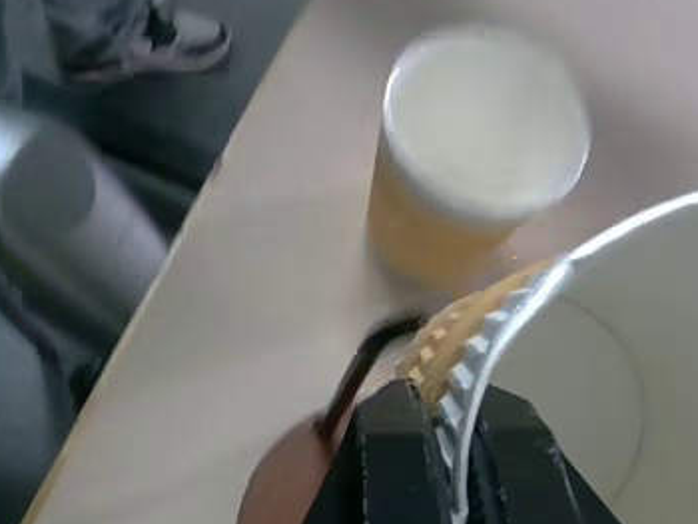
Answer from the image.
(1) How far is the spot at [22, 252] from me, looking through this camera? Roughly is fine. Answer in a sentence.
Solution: Seen from the camera, the spot at [22, 252] lies at a depth of 47 centimetres.
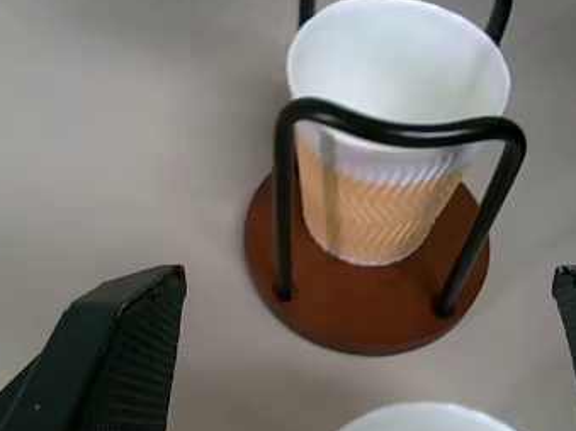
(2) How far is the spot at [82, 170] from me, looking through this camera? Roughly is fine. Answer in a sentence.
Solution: Seen from the camera, the spot at [82, 170] lies at a depth of 31 centimetres.
